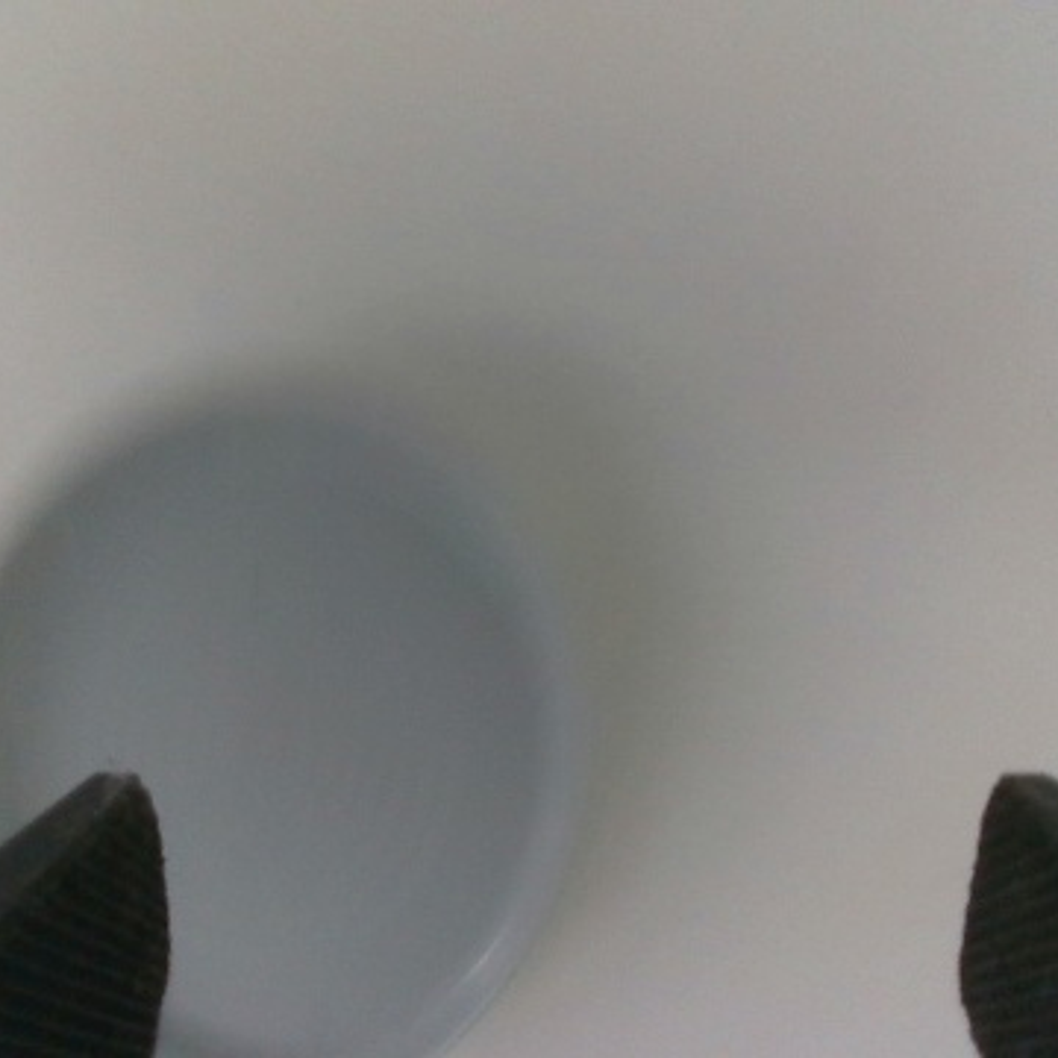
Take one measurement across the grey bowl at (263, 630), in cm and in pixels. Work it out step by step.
Real span ≈ 20.5 cm
Opposite edges: (27, 532), (523, 942)
Apparent span = sqrt((523 - 27)^2 + (942 - 532)^2) = 644 px
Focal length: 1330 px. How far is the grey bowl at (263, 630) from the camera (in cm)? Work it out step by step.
Depth = focal length * real span / apparent span = 1330 * 20.5 / 644 = 42.3 cm
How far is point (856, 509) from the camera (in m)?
0.37
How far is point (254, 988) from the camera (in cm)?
38.1
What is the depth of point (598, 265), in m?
0.41
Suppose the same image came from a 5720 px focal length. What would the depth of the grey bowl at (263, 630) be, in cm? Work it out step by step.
Depth = focal length * real span / apparent span = 5720 * 20.5 / 644 = 182.1 cm
